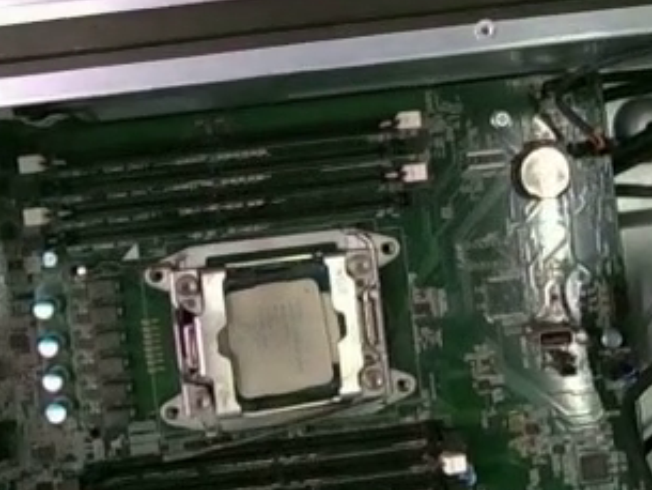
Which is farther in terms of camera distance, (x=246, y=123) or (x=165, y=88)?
(x=246, y=123)

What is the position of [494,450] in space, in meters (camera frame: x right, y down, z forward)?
(0.069, 0.084, 0.357)

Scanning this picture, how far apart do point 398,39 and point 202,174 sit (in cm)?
16.2

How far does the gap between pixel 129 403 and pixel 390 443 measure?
4.21 inches

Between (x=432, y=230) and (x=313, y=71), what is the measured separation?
0.538 ft

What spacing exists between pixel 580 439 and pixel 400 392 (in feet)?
0.256

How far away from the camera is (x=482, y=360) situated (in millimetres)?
355

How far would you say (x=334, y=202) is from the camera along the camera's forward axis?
1.132ft

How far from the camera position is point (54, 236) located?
1.095 feet

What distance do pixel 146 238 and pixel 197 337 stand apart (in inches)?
1.81

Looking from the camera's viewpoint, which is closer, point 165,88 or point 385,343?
point 165,88

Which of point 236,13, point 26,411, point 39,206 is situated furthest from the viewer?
point 26,411

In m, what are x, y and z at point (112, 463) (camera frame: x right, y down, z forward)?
(-0.087, 0.088, 0.347)

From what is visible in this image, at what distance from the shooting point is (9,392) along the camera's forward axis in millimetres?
345

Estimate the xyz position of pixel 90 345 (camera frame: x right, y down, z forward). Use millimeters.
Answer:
(-96, 41, 344)

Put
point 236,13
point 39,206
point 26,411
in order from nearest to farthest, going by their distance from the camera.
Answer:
1. point 236,13
2. point 39,206
3. point 26,411

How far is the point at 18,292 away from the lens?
34.2 centimetres

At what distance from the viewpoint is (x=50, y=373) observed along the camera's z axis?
0.339 meters

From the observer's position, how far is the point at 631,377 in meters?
0.341

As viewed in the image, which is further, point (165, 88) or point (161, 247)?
point (161, 247)

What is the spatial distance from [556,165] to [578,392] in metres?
0.094

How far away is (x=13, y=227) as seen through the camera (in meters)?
0.340

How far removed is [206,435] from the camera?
348 mm
